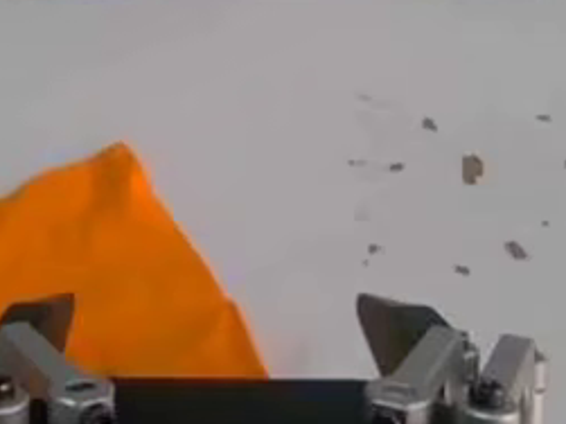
depth check: the spot at pixel (240, 197) vs the spot at pixel (382, 75), which is farther
Answer:
the spot at pixel (382, 75)
depth check: the spot at pixel (490, 242) vs the spot at pixel (109, 122), which is farther
Answer:
the spot at pixel (109, 122)
depth check: the spot at pixel (483, 323) vs the spot at pixel (86, 73), which is farther
Answer:
the spot at pixel (86, 73)
From this vantage point, how far off is the spot at pixel (86, 339)?
Answer:
around 0.250 metres
Quick check: how far is the spot at pixel (109, 122) from the spot at pixel (86, 339)?
Answer:
around 0.119 metres
Give me the direct distance from the spot at pixel (382, 75) to the spot at pixel (240, 197).
Answer:
around 0.102 metres
